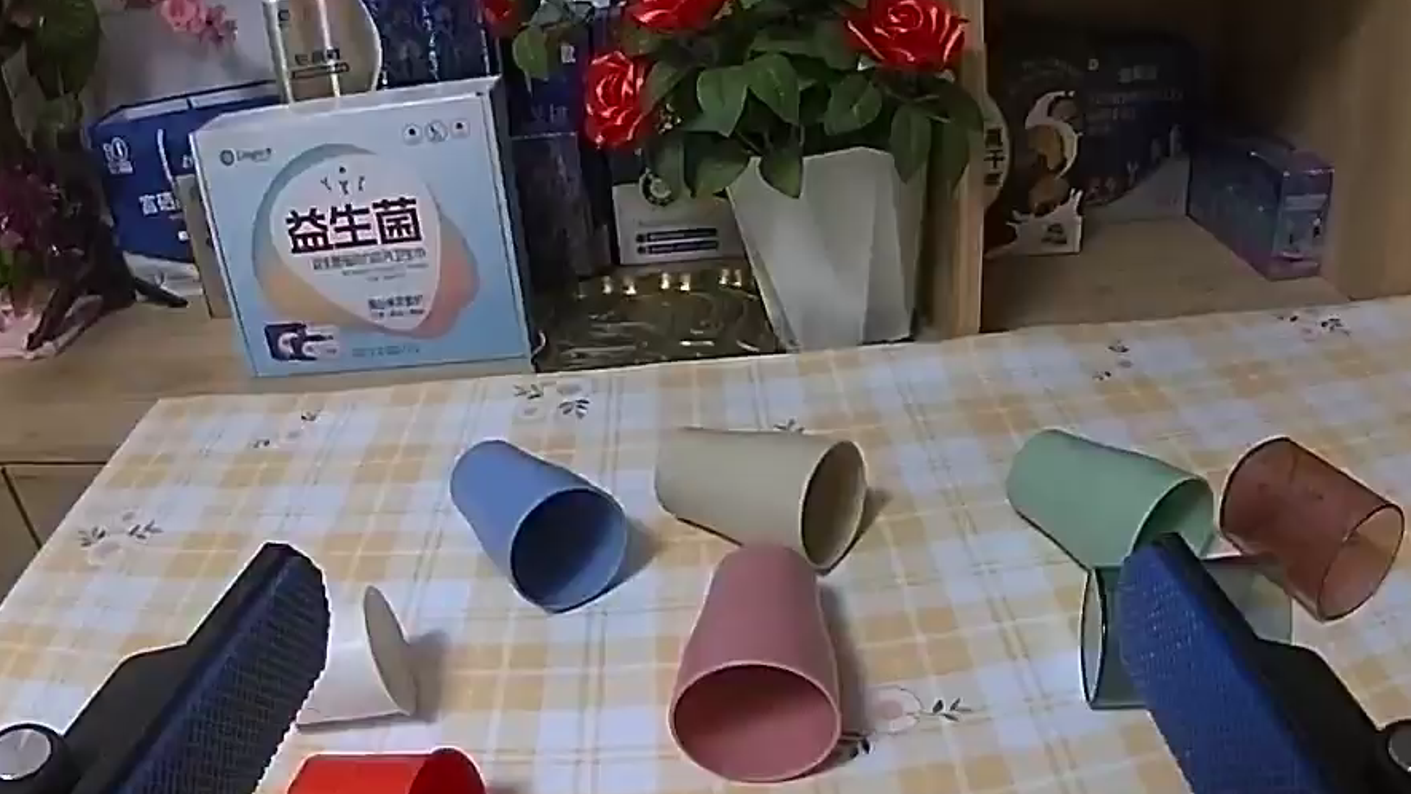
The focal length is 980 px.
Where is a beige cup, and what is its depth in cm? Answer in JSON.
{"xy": [780, 488], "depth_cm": 49.6}
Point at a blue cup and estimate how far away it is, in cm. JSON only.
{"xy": [576, 525], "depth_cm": 52.9}
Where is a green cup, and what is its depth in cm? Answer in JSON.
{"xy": [1099, 503], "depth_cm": 46.4}
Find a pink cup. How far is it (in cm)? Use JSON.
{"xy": [753, 705], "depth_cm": 41.3}
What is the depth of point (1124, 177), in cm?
99.8
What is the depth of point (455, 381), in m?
0.755
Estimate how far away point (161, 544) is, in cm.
55.5
